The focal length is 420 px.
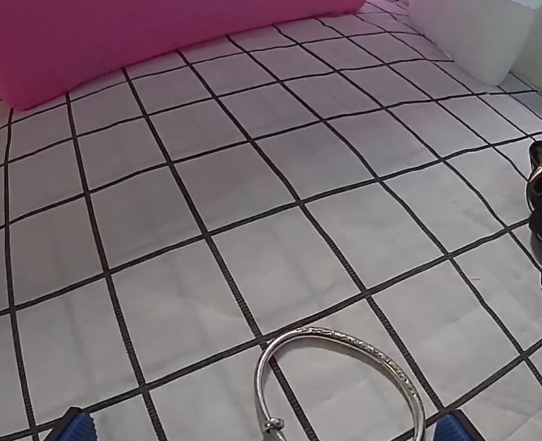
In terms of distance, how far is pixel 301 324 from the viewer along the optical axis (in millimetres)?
132

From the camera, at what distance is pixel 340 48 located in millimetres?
278

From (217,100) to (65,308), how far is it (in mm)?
138

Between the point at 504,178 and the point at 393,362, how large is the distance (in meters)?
0.124

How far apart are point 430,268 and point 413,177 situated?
51 mm

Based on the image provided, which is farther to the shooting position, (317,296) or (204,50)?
(204,50)

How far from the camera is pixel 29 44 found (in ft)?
0.652

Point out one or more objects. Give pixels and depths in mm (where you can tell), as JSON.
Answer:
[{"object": "silver bangle", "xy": [341, 406]}, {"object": "checked cloth", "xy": [143, 262], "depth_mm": 147}]

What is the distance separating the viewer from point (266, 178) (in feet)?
0.586

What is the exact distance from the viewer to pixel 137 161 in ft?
0.615

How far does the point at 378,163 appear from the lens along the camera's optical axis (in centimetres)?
18.9

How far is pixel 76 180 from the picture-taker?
0.587ft

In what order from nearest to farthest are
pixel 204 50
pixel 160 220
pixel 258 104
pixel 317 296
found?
pixel 317 296
pixel 160 220
pixel 258 104
pixel 204 50

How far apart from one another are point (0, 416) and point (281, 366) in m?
0.095

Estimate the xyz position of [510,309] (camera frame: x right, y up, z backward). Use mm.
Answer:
(90, -30, -137)

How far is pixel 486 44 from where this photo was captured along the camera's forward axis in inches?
9.91

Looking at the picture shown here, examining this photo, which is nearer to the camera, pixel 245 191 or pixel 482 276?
pixel 482 276

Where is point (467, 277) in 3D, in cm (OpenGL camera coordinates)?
(7.4, -1.9, -14.7)
